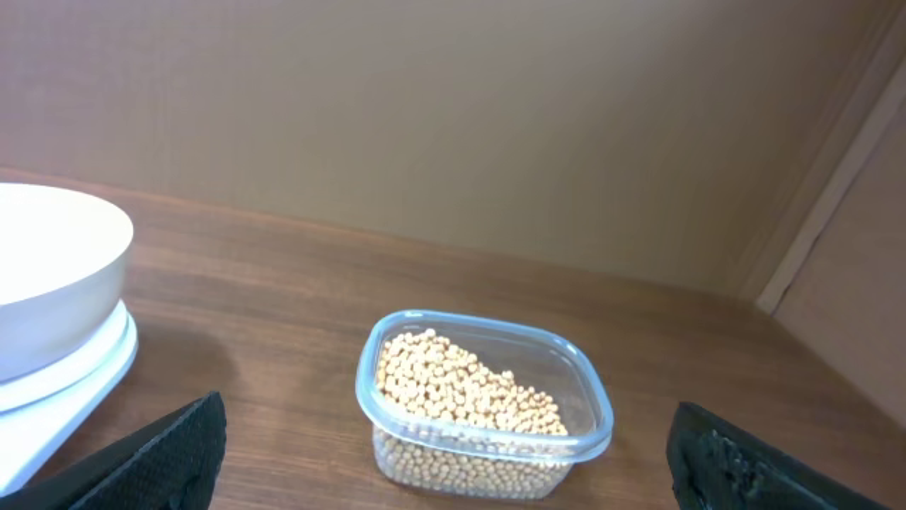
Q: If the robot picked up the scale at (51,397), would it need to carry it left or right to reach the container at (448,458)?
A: right
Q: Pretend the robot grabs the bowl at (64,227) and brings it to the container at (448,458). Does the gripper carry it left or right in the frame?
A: right
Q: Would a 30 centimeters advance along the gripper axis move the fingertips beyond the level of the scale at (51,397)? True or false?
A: true
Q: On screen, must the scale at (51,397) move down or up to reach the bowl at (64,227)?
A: up
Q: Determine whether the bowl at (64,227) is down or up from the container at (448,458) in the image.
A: up
